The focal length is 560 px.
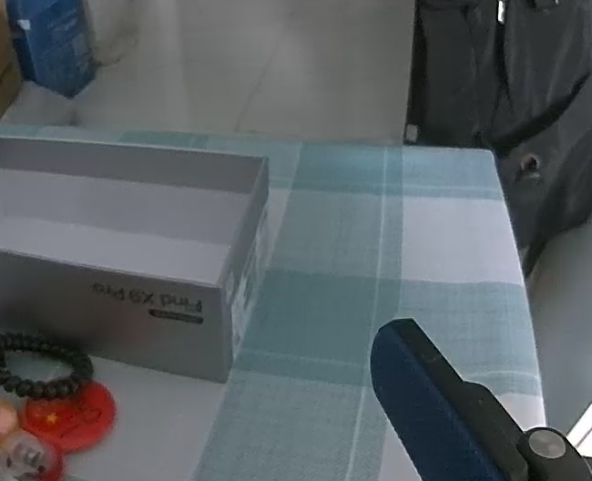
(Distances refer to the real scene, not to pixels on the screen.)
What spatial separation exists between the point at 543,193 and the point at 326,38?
1.346 metres

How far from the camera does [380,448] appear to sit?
0.750 feet

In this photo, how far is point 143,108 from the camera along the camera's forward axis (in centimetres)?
130.4

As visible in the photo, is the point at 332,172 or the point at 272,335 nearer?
the point at 272,335

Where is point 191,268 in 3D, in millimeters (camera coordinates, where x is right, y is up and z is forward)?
(-57, -16, 307)

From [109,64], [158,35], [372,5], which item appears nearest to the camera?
[109,64]

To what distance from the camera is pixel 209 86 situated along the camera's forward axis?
4.583 feet

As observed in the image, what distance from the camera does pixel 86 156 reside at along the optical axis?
30.1 cm

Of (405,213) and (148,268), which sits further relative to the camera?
(405,213)

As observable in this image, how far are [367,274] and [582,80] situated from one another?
24.2cm

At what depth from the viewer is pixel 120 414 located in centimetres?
23.6

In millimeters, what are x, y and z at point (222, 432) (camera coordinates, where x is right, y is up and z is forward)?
(-28, -83, 234)

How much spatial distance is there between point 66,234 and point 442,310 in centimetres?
22.5

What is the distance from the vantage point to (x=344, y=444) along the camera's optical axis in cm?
23.1

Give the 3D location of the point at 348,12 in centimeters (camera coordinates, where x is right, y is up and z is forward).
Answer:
(21.0, 76.9, 183.6)

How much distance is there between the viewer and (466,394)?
0.088 m

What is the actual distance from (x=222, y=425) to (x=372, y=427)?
6.5cm

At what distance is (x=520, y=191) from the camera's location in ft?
1.412

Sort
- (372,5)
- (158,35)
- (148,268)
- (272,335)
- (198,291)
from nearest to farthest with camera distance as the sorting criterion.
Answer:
(198,291), (272,335), (148,268), (158,35), (372,5)

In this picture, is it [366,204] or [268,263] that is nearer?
[268,263]

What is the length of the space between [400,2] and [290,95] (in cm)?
86.5

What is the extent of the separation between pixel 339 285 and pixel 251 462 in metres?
0.112

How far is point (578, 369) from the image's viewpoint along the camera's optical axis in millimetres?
454
